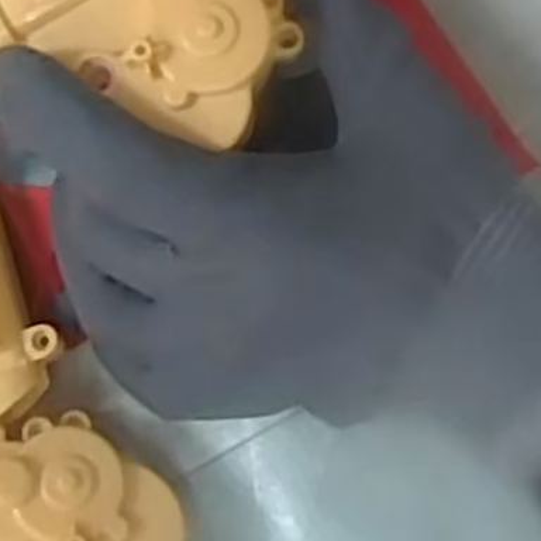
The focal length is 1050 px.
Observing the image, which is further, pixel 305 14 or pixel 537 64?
pixel 537 64

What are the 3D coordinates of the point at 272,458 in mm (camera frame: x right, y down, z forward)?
(0, 50, 293)

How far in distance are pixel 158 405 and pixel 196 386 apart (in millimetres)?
14

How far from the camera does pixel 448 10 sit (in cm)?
29.6

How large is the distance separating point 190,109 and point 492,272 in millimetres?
76

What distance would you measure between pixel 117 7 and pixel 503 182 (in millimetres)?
99

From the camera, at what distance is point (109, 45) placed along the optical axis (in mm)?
243

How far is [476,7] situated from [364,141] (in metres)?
0.080

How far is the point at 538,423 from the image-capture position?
9.26 inches

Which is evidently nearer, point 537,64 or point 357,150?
point 357,150

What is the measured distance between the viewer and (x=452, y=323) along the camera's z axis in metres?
0.234

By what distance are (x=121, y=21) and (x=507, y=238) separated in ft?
0.334

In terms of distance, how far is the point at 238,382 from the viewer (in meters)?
0.262

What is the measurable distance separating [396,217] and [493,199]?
0.025m

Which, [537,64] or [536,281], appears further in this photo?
[537,64]

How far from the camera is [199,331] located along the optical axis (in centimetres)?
25.3

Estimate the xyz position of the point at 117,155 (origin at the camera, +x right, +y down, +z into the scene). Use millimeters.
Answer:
(-33, -25, 223)

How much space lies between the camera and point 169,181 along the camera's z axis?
0.223m

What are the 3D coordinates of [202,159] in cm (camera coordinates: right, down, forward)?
(-1.5, -2.4, 22.9)

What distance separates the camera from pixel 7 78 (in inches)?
9.25

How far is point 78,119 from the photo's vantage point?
0.224 metres
